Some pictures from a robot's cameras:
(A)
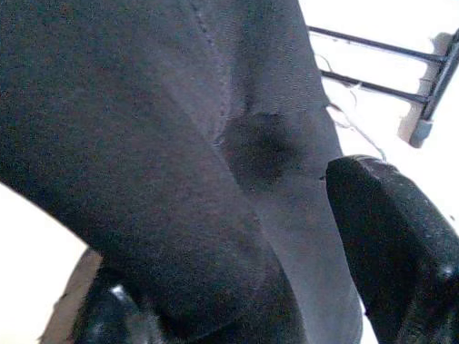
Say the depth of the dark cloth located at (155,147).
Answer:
It's about 5.9 centimetres away.
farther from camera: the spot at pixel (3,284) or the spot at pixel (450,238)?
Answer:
The spot at pixel (3,284), it's more distant.
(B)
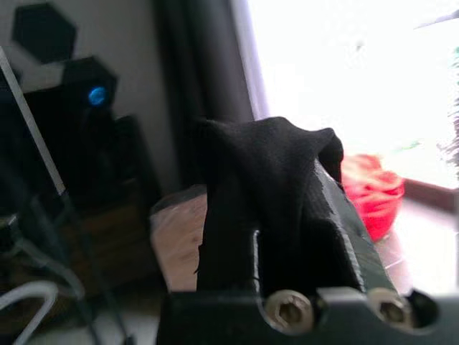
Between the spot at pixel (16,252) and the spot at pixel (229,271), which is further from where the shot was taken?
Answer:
The spot at pixel (16,252), I'd say.
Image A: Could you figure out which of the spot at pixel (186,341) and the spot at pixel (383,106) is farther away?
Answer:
The spot at pixel (383,106) is deeper.
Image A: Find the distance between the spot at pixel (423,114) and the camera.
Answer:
Approximately 81.7 centimetres.
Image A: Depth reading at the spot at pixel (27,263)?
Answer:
That's 81.6 centimetres.
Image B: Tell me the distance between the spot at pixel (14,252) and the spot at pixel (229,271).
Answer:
roughly 93.8 centimetres
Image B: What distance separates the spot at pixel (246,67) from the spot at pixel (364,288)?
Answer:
Estimated: 109.2 centimetres.
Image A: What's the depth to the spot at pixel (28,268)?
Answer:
The depth is 80.8 centimetres.
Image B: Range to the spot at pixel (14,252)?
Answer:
Its depth is about 78.6 centimetres.
